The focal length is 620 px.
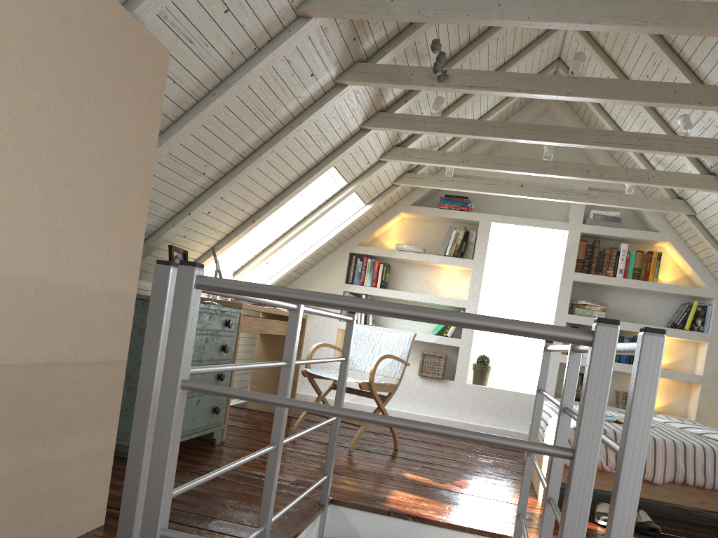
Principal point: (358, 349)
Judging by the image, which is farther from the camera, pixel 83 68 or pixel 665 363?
pixel 665 363

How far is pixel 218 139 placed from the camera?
8.82ft

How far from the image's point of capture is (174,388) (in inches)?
39.3

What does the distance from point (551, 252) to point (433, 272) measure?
0.99 meters

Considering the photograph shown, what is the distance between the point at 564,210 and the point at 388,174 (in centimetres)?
163

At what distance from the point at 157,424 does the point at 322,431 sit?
3.41 meters

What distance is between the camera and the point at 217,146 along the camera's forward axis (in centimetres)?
273

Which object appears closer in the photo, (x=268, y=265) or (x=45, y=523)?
(x=45, y=523)

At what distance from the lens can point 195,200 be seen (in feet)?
9.95

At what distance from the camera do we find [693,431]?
352 centimetres

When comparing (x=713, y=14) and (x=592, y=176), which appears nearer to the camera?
(x=713, y=14)

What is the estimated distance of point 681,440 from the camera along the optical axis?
3036 mm

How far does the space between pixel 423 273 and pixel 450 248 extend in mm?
362

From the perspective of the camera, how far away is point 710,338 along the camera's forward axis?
183 inches

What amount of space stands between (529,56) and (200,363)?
111 inches

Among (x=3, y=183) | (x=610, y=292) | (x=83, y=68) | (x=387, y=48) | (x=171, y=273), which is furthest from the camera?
(x=610, y=292)

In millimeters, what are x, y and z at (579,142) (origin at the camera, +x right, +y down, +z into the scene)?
(1143, -1071, 3196)

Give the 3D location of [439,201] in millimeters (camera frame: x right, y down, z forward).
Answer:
(691, -1262, 5264)

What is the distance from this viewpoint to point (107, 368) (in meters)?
1.90

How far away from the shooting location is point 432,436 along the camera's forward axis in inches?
194

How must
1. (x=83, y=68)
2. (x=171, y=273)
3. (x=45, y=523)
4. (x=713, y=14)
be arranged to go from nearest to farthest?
(x=171, y=273)
(x=83, y=68)
(x=45, y=523)
(x=713, y=14)

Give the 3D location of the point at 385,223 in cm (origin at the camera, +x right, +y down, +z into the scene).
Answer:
(22, -105, 516)

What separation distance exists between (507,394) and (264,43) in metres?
3.42
